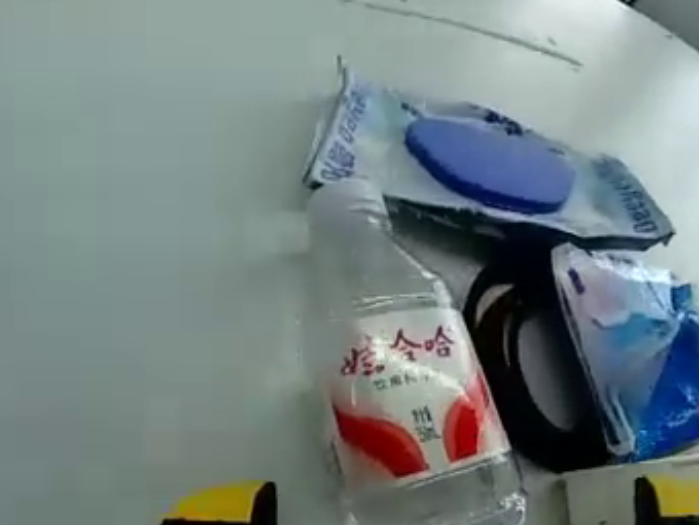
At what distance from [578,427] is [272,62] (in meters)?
0.291

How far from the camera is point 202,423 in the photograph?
14.9 cm

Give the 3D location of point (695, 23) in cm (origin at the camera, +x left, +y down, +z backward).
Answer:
(-203.1, -160.8, -177.0)

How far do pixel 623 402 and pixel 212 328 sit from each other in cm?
17.0

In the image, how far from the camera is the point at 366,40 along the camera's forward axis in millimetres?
324

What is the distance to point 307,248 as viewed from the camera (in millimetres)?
201

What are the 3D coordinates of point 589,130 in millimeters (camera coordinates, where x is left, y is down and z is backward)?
(-209, -124, -336)

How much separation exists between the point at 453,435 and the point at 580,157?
25.1 cm

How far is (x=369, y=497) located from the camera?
10.9cm

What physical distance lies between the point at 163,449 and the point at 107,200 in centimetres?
12.2

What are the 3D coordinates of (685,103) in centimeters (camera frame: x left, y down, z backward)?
(-51.4, -27.3, -50.6)

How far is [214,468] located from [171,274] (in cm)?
8.3

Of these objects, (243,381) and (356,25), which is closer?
(243,381)

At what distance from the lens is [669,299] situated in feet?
0.660

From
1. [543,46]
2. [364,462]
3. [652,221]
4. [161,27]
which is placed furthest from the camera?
[543,46]

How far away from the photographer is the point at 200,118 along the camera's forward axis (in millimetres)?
236

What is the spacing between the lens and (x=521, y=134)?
0.285 metres

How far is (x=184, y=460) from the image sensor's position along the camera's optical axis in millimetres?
140

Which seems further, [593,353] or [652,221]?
[652,221]

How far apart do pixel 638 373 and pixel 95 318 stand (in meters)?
0.225

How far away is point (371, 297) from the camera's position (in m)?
0.135

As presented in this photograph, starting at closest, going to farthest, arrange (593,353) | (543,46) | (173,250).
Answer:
(593,353), (173,250), (543,46)

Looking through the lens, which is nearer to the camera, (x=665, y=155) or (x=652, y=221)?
(x=652, y=221)
